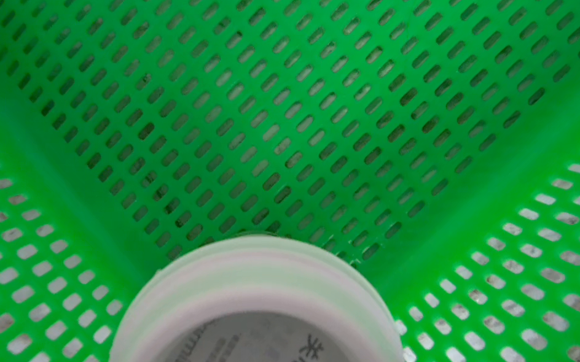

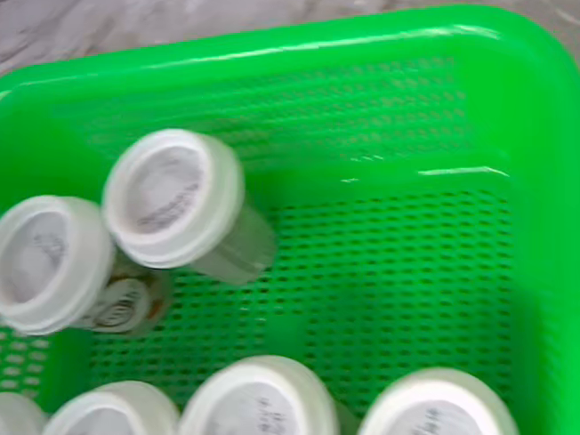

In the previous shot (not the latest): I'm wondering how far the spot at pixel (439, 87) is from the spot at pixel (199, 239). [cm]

10.8

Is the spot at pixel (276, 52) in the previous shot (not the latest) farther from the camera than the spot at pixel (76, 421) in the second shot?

no

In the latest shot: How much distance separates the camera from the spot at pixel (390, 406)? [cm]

24.9

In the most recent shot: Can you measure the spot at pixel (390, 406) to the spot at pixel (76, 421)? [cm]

15.8

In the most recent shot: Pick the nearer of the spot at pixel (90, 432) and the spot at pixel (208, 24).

spot at pixel (90, 432)

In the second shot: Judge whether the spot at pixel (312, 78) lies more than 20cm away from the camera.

yes

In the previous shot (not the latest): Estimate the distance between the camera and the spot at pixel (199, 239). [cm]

16.1

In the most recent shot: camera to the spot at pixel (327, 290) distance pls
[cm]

37.5

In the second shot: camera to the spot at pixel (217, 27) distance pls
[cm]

50.8

